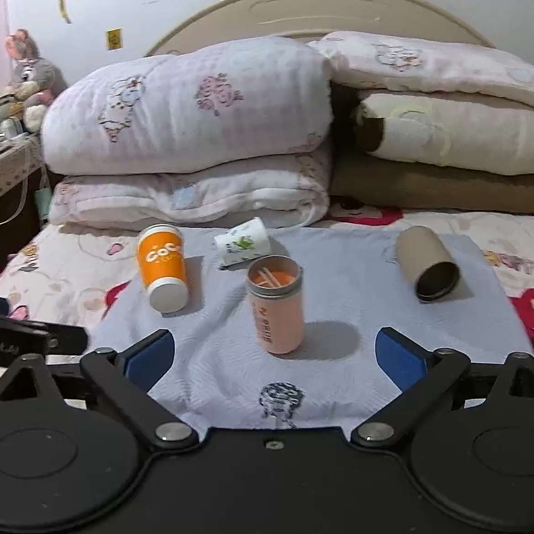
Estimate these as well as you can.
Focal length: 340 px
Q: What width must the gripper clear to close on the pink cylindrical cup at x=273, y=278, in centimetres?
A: 5.7 centimetres
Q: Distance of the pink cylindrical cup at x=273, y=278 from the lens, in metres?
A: 0.383 metres
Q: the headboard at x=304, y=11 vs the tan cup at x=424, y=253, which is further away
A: The headboard
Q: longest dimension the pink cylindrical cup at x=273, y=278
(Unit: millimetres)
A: 121 millimetres
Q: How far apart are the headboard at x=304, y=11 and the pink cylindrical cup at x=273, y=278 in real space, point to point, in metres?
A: 0.930 metres
